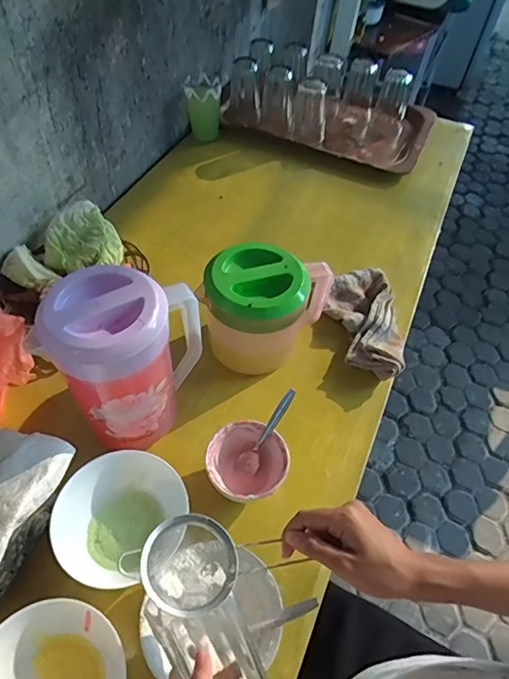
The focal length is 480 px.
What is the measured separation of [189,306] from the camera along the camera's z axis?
53.9 cm

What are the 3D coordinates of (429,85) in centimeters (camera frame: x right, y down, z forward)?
(89.9, -130.7, 246.6)

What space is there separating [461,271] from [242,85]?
129.6 centimetres

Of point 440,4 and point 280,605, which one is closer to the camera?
point 280,605

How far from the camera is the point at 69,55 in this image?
71.2 cm

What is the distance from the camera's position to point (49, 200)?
78.3 cm

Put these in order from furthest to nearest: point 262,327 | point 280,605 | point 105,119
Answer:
point 105,119 → point 262,327 → point 280,605

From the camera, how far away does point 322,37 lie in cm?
142.6

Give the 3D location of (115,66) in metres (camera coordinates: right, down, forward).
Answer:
(-0.235, -0.461, 0.809)

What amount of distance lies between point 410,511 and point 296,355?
2.911 ft

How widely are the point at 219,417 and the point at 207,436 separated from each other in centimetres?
2.9

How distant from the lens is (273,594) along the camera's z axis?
1.651 feet

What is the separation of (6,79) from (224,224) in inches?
16.45

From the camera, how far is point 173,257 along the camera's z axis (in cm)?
84.3

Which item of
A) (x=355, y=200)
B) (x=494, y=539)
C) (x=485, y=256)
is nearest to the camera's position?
(x=355, y=200)

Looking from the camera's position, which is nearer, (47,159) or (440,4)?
(47,159)

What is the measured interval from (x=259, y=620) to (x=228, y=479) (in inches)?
6.21

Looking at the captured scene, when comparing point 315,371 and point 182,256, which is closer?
point 315,371

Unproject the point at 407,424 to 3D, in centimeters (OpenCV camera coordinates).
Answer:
(49.0, 27.1, 153.5)

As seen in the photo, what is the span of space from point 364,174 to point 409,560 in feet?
2.745

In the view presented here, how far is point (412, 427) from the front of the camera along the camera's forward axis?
5.016ft

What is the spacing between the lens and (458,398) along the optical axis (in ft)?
5.303

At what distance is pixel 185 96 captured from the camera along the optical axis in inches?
40.23
